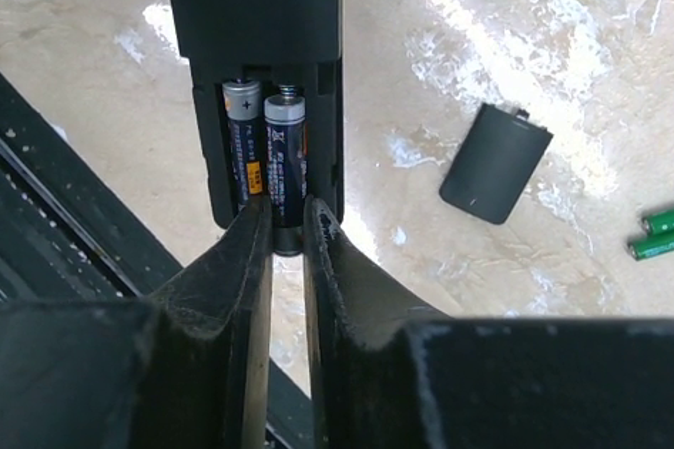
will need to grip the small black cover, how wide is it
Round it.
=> 4 centimeters
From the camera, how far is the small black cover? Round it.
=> 29 centimeters
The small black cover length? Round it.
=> 6 centimeters
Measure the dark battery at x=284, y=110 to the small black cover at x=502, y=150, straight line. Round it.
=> 19 centimeters
